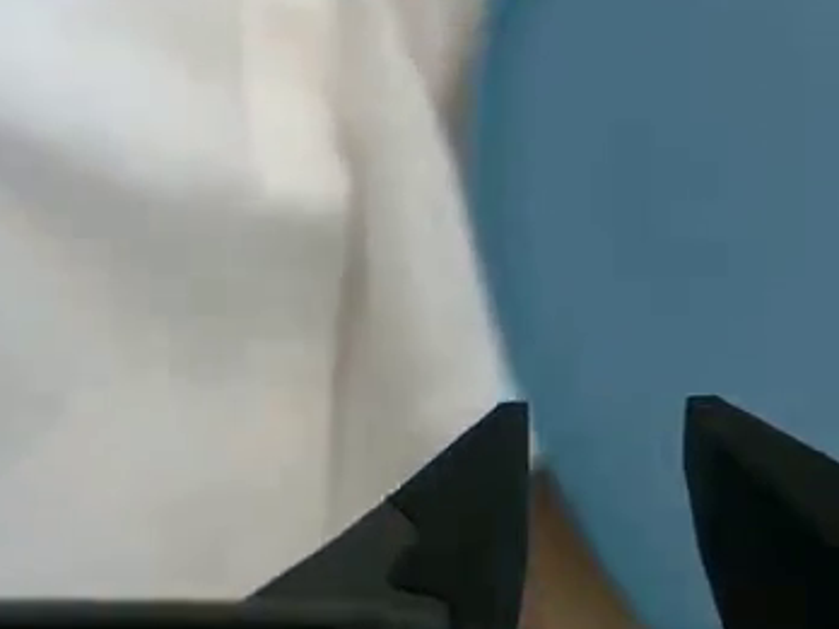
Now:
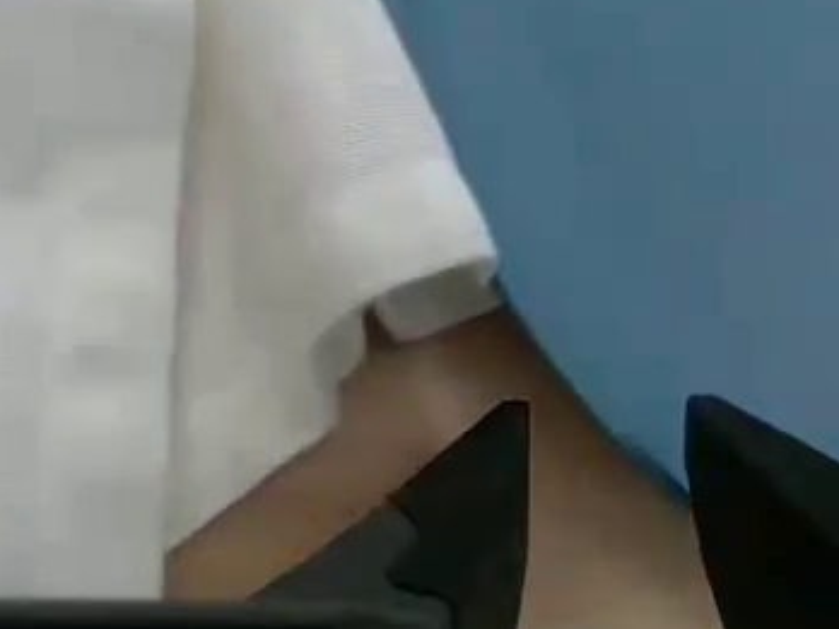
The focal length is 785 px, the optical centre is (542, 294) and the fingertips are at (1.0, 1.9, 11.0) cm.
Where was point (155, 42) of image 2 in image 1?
[313, 254]
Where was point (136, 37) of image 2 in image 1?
[298, 257]
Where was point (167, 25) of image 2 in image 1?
[323, 238]
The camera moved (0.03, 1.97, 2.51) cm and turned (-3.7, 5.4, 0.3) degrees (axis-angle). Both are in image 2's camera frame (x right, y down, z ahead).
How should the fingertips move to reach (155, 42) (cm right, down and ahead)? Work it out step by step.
Same point in image 1: (313, 254)
Lens distortion: small
Corrected for the turn = (313, 254) rotated by (3.7, -5.4, -0.3) degrees = (228, 202)
Parallax in y = 202 - 42 = 160 px
Pixels from centre = 202 - 294 = -92 px
Depth = (focal length * move down - pixels from centre * move ahead) / parallax = (785 * 1.97 - (-92) * 2.51) / 160 = (1546.45 - (-230.92)) / 160 = 1777.37 / 160 = 11.1 cm
Right of the camera = (x - centre x) * depth / focal length = (155 - 542) * 11.1 / 785 = -5.5 cm
Down from the camera = (y - centre y) * depth / focal length = (42 - 294) * 11.1 / 785 = -3.6 cm
Offset = (right, down, depth) - fingertips = (-5.5, -3.6, 11.1) - (1.0, 1.9, 11.0) = (-6.5, -5.5, 0.1) cm
Between the fingers? no
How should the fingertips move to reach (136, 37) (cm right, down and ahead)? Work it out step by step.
Same point in image 1: (298, 257)
Lens distortion: small
Corrected for the turn = (298, 257) rotated by (3.7, -5.4, -0.3) degrees = (212, 205)
Parallax in y = 205 - 37 = 168 px
Pixels from centre = 205 - 294 = -89 px
Depth = (focal length * move down - pixels from centre * move ahead) / parallax = (785 * 1.97 - (-89) * 2.51) / 168 = (1546.45 - (-223.39)) / 168 = 1769.84 / 168 = 10.5 cm
Right of the camera = (x - centre x) * depth / focal length = (136 - 542) * 10.5 / 785 = -5.4 cm
Down from the camera = (y - centre y) * depth / focal length = (37 - 294) * 10.5 / 785 = -3.4 cm
Offset = (right, down, depth) - fingertips = (-5.4, -3.4, 10.5) - (1.0, 1.9, 11.0) = (-6.4, -5.3, -0.5) cm
Between the fingers? no
